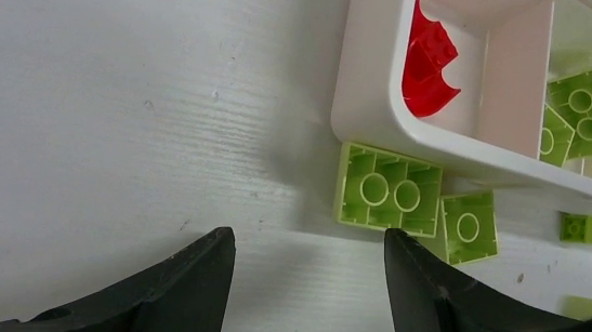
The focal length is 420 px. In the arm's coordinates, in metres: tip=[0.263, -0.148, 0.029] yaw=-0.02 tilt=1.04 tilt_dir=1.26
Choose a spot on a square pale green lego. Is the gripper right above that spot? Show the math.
Square pale green lego: at (578, 228)
Going straight down, the gripper lands at: (288, 235)
Offset right in the picture ~ 0.173 m
Offset up in the picture ~ 0.000 m
Picture right, in the arm's axes = (cos(yaw), sin(yaw)) = (cos(-0.02), sin(-0.02)) = (1.000, -0.020)
Picture up, in the arm's axes = (-sin(yaw), cos(yaw)) = (0.020, 1.000)
Move = offset right * picture right + offset up * picture up = 0.173 * (1.000, -0.020) + 0.000 * (0.020, 1.000) = (0.173, -0.003) m
Target = tip + move = (0.263, -0.148) + (0.173, -0.003) = (0.436, -0.151) m
Length of the move = sqrt(0.173**2 + (-0.003)**2) = 0.173 m
Lined up (within 0.02 m)? 0.173 >= 0.02, so no
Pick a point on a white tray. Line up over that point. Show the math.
White tray: at (535, 9)
Going straight down, the gripper lands at: (288, 235)
Offset right in the picture ~ 0.107 m
Offset up in the picture ~ 0.103 m
Picture right, in the arm's axes = (cos(yaw), sin(yaw)) = (cos(-0.02), sin(-0.02)) = (1.000, -0.020)
Picture up, in the arm's axes = (-sin(yaw), cos(yaw)) = (0.020, 1.000)
Move = offset right * picture right + offset up * picture up = 0.107 * (1.000, -0.020) + 0.103 * (0.020, 1.000) = (0.109, 0.101) m
Target = tip + move = (0.263, -0.148) + (0.109, 0.101) = (0.372, -0.047) m
Length of the move = sqrt(0.109**2 + 0.101**2) = 0.149 m
Lined up to begin with (within 0.02 m)? 0.149 >= 0.02, so no
